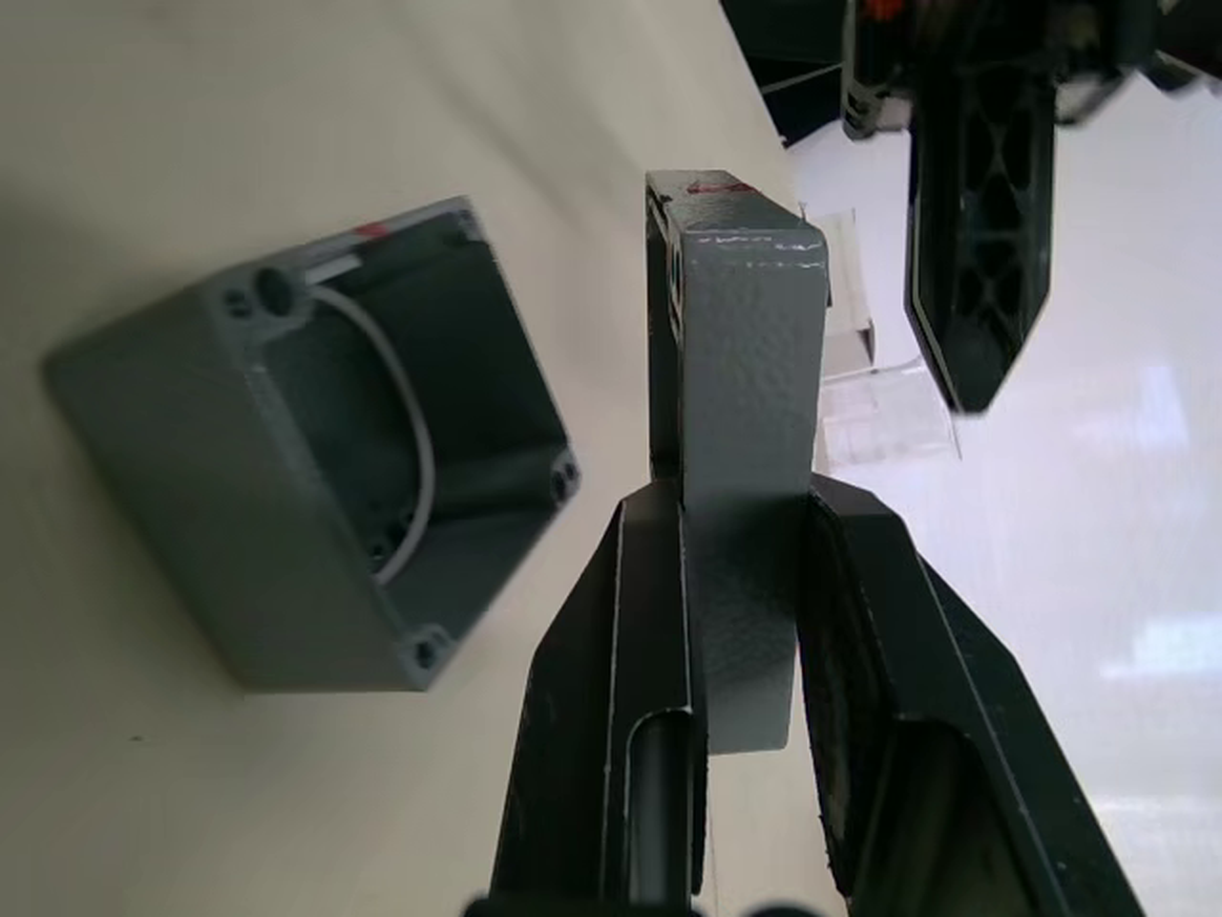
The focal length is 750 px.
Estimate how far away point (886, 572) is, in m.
0.071
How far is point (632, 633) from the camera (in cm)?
6.7
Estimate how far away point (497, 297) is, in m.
0.170
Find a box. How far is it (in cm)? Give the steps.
Pixel: (325, 490)
Opposite edges: (245, 264), (431, 683)
Apparent span = √((431 - 245)² + (683 - 264)²) = 458 px
Real span ≈ 6.9 cm
Distance from the camera = focal length · real span / apparent span = 750 · 6.9 / 458 = 11.3 cm
